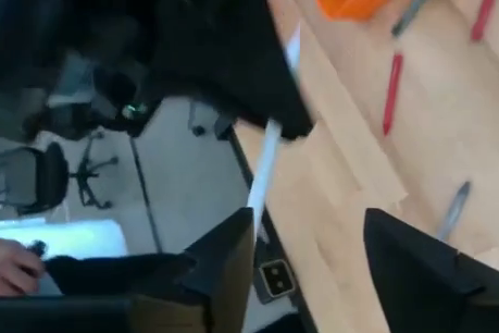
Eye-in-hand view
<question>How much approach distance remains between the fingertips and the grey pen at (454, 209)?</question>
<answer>~20.4 cm</answer>
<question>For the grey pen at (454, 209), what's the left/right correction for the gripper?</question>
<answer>15.8 cm to the right</answer>
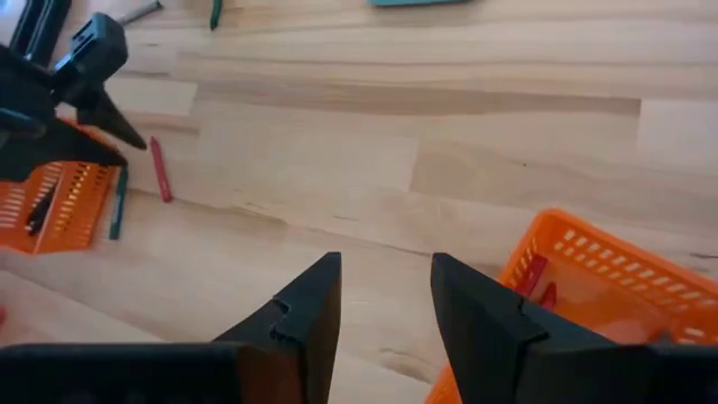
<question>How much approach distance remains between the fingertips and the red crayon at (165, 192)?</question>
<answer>~27.4 cm</answer>
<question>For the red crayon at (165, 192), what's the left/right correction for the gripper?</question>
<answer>21.8 cm to the left</answer>
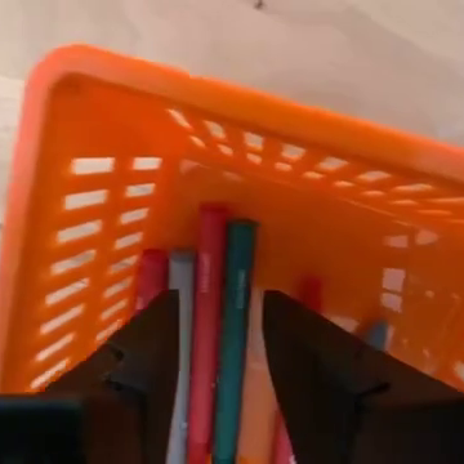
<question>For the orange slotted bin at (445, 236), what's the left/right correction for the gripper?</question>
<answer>5.6 cm to the right</answer>
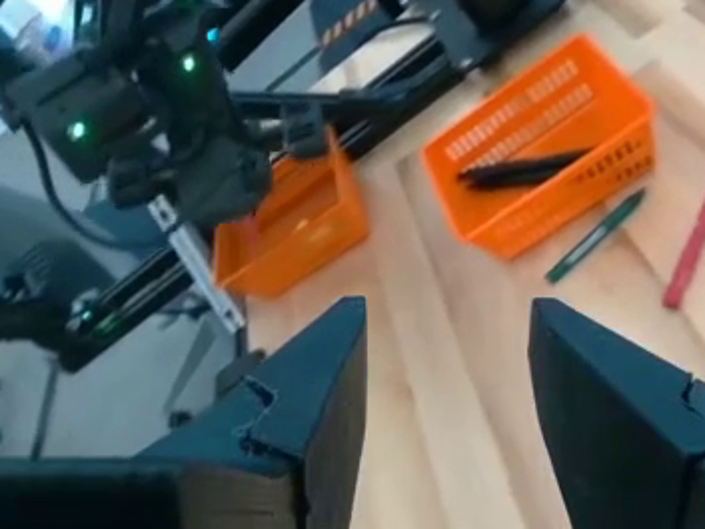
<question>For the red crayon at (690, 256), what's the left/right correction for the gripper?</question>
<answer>16.8 cm to the right</answer>
